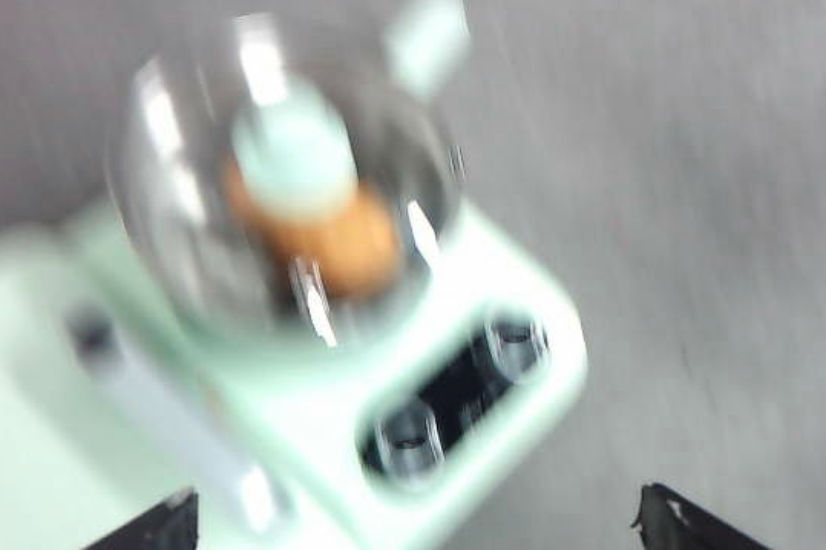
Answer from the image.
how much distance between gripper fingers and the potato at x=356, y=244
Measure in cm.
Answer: 21.7
